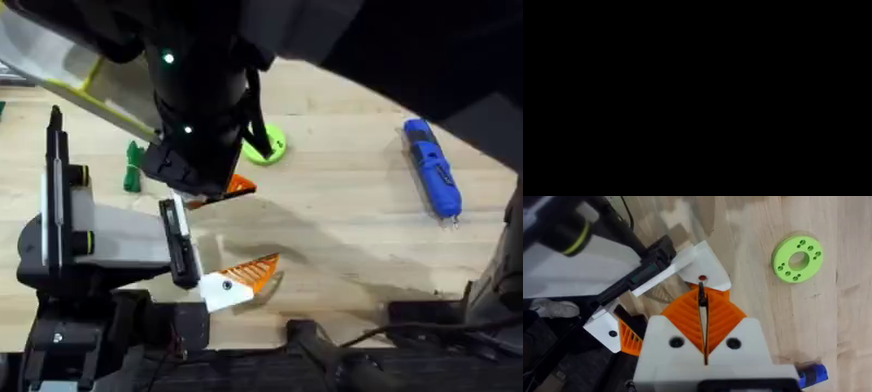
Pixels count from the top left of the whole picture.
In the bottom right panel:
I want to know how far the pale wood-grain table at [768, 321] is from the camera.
The pale wood-grain table at [768, 321] sits about 0.451 meters away.
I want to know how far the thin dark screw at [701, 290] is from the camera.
The thin dark screw at [701, 290] sits about 0.185 meters away.
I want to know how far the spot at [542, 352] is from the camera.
The spot at [542, 352] sits about 1.597 meters away.
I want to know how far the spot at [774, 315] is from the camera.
The spot at [774, 315] sits about 0.443 meters away.
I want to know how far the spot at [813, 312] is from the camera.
The spot at [813, 312] sits about 0.439 meters away.
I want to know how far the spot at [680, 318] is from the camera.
The spot at [680, 318] sits about 0.164 meters away.
